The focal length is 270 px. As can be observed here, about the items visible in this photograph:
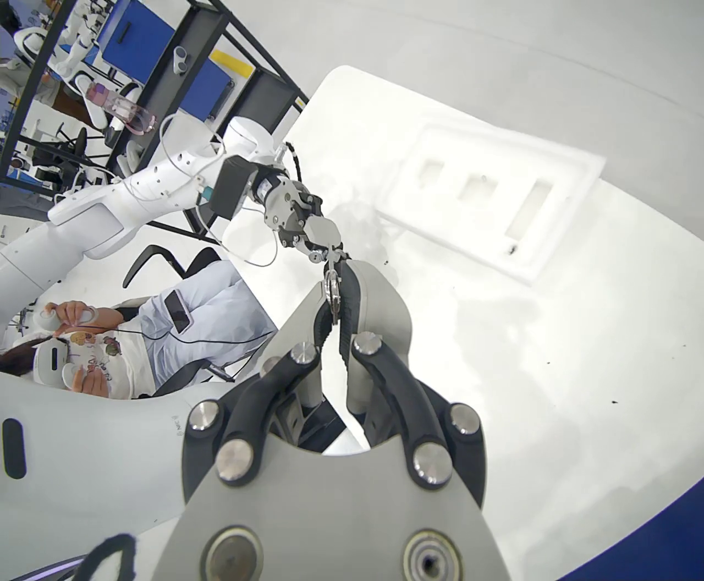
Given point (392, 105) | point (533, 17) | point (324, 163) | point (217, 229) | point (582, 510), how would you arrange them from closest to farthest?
point (582, 510) → point (392, 105) → point (324, 163) → point (533, 17) → point (217, 229)

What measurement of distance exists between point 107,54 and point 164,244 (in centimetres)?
137.7

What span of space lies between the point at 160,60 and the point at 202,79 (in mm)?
964

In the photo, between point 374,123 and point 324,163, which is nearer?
point 374,123

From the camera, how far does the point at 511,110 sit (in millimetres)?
1013

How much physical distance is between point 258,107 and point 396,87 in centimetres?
80.9

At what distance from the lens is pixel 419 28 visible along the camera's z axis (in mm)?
1282

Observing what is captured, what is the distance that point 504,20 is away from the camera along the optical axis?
107.0cm

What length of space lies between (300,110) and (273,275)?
106.0 cm

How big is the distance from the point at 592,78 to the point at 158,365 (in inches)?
73.41

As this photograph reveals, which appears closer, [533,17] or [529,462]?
[529,462]

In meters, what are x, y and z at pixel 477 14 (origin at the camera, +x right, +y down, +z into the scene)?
(0.635, -1.257, 1.136)

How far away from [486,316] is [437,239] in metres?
0.151

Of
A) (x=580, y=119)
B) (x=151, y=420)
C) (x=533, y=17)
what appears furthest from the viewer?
(x=533, y=17)

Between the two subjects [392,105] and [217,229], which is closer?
[392,105]

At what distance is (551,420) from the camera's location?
0.358 meters

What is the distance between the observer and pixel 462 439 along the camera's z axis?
6.4cm

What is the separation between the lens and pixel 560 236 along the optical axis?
1.171 ft

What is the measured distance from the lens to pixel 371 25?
4.735 ft

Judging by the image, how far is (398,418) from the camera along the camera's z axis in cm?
6.6

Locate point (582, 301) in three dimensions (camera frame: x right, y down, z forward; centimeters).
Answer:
(34.8, 3.3, 36.3)

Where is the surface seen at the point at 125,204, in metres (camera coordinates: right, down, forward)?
(-0.359, -0.122, 0.416)

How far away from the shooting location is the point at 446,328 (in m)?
0.451
